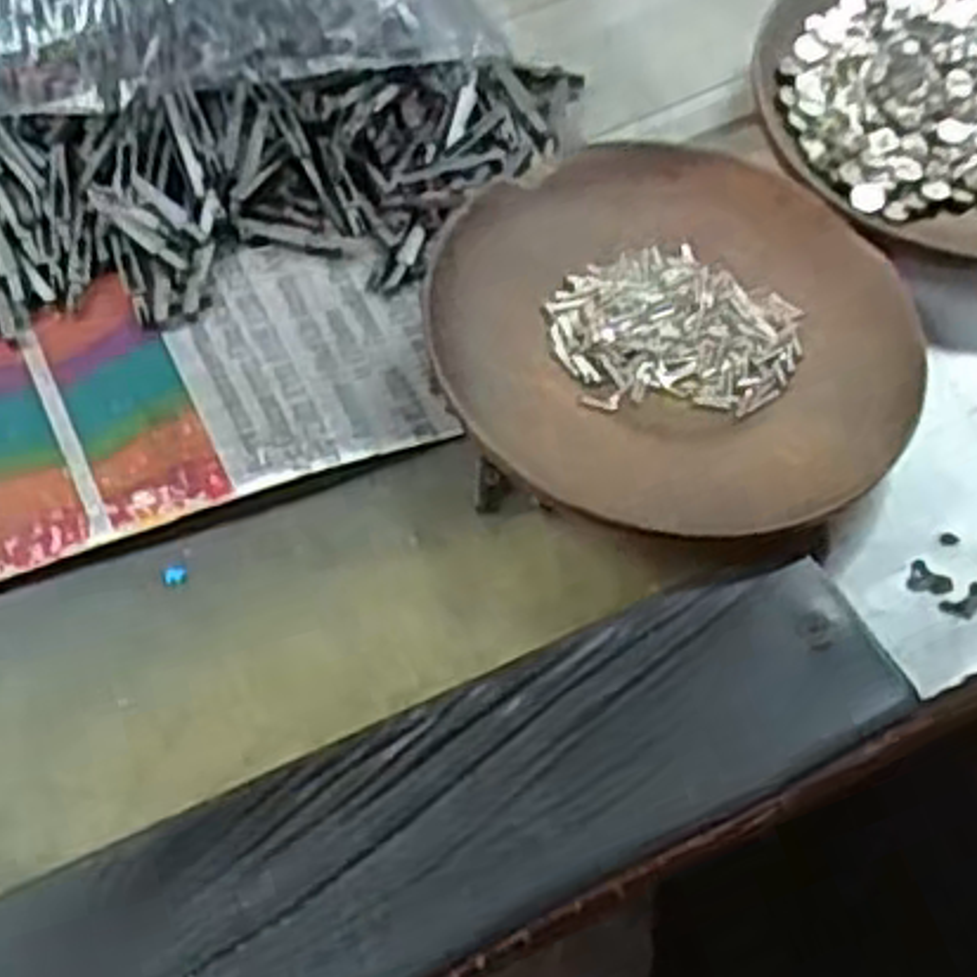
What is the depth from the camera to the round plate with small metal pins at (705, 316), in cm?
31.3
